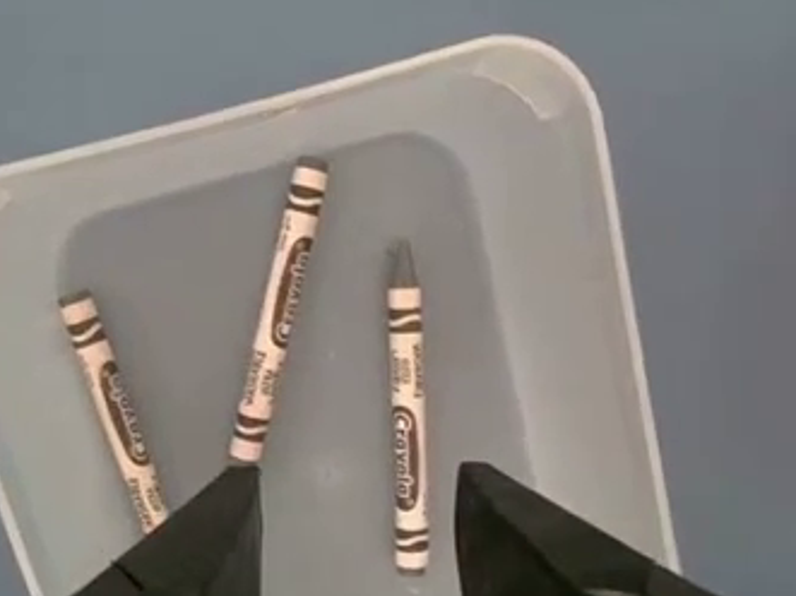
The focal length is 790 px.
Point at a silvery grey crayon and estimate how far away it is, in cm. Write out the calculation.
Position in the image: (405, 296)
Edge pixels: (402, 241), (413, 572)
Apparent span = sqrt((413 - 402)^2 + (572 - 241)^2) = 331 px
Physical span: about 9.1 cm
Distance from the camera = focal length * physical span / apparent span = 790 * 9.1 / 331 = 21.7 cm
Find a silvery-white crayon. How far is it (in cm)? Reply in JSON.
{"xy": [80, 311], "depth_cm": 19.8}
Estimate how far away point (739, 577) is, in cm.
23.2
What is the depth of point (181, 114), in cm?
19.9
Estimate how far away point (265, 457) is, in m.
0.22
